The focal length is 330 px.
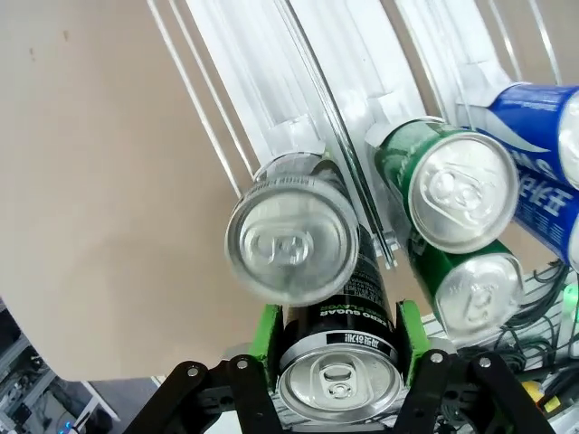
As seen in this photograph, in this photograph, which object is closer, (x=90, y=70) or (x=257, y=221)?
(x=257, y=221)

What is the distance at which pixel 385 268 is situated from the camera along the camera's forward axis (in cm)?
29.2

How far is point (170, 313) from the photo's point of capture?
337mm

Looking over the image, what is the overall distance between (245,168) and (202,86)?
0.258 feet

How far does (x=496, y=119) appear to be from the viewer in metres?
0.16

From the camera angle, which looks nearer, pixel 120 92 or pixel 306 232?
pixel 306 232

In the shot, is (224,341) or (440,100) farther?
(224,341)

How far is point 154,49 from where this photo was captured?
23.8cm

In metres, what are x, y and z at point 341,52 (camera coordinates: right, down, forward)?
(0.040, -0.126, 0.222)

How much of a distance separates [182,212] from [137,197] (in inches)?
1.90

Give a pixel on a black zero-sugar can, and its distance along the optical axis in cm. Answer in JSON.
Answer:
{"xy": [339, 380], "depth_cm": 11.2}

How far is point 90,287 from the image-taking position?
0.34m

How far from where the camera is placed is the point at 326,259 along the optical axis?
129 mm

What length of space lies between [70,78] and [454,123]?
1.162 ft

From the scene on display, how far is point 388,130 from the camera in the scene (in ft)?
0.61

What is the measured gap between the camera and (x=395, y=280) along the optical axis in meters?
0.30

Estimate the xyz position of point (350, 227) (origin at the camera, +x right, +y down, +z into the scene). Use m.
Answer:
(0.024, 0.003, 0.125)

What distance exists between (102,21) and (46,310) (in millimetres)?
389
